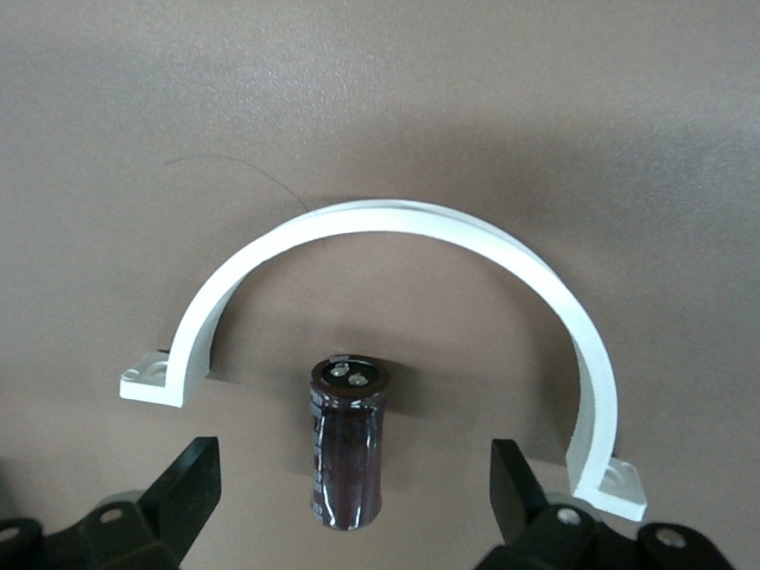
Query: State the distance between the gripper fingertips and the capacitor.
Result: 1 centimetre
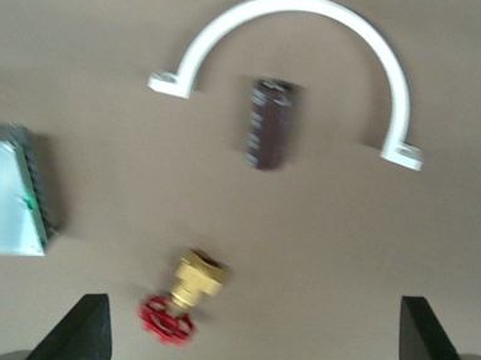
Query: State the distance between the gripper fingertips and the brown electrolytic capacitor located at <270, 122>.
(A) 20 centimetres
(B) 42 centimetres
Result: A
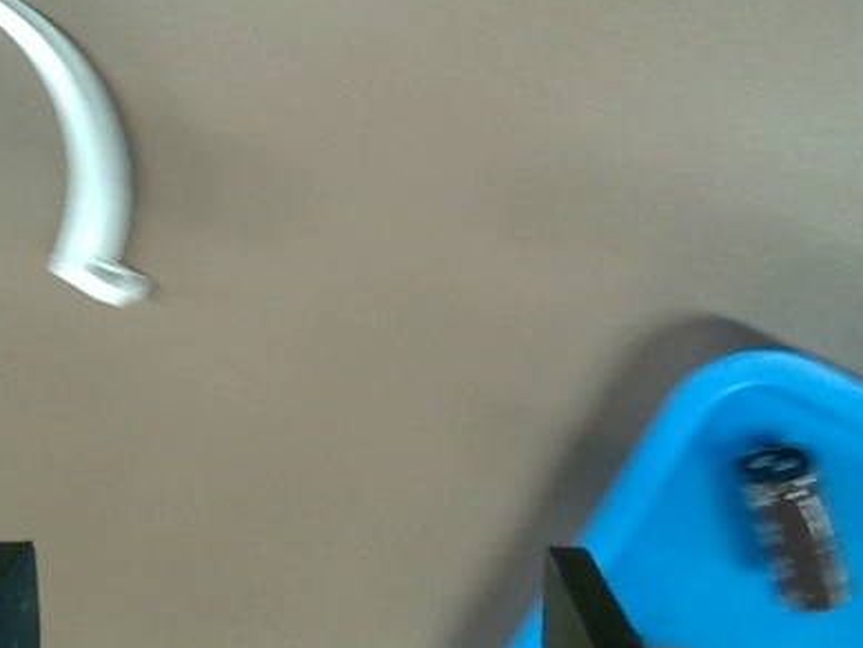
Query: State the distance between the gripper fingertips and the clamp located at <89, 134>.
(A) 48 centimetres
(B) 22 centimetres
Result: B
